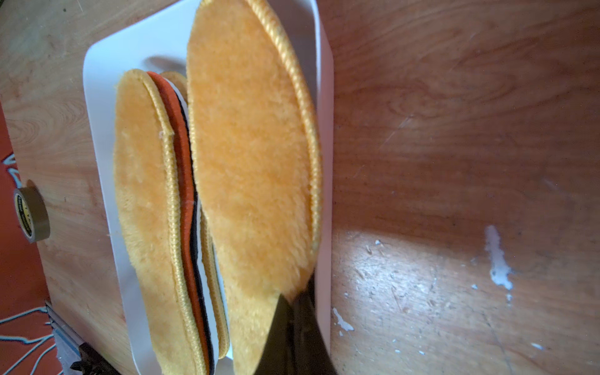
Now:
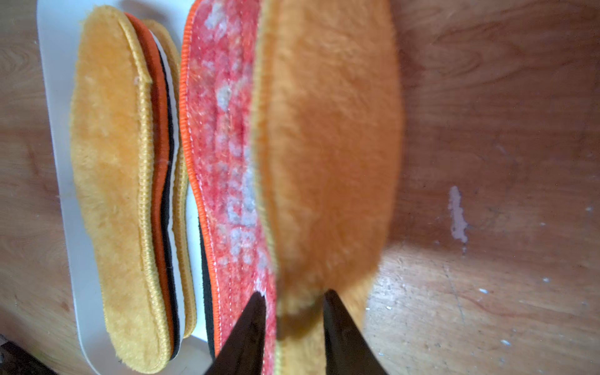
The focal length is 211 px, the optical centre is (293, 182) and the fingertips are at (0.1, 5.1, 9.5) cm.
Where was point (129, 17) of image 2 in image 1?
[152, 76]
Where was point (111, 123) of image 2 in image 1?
[143, 172]
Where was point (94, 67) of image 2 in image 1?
[128, 124]
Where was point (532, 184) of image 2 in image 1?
[594, 225]
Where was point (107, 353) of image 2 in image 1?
[156, 369]
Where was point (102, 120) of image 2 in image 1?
[137, 169]
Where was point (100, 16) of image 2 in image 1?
[129, 79]
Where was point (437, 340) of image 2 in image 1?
out of view
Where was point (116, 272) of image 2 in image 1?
[156, 301]
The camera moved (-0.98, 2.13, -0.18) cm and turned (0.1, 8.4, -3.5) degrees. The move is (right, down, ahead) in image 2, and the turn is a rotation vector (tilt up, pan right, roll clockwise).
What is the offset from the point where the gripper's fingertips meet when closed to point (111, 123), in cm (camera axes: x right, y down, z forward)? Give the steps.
In image 1: (143, 172)
Lens distortion: small, but non-square pixels can throw off triangulation
Depth: about 13.3 cm
Right of the camera: about -11.5 cm
Down from the camera: about -3.5 cm
Offset = (right, down, depth) - fingertips = (-11.5, -3.5, 13.3) - (0.1, 5.1, 9.5) = (-11.6, -8.6, 3.8) cm
Between the fingers? no
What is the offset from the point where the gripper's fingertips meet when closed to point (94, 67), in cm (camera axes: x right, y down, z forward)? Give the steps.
In image 1: (128, 124)
Lens distortion: small, but non-square pixels can throw off triangulation
Depth: about 13.2 cm
Right of the camera: about -12.5 cm
Down from the camera: about -6.7 cm
Offset = (right, down, depth) - fingertips = (-12.5, -6.7, 13.2) - (0.1, 5.1, 9.5) = (-12.6, -11.8, 3.7) cm
Between the fingers? no
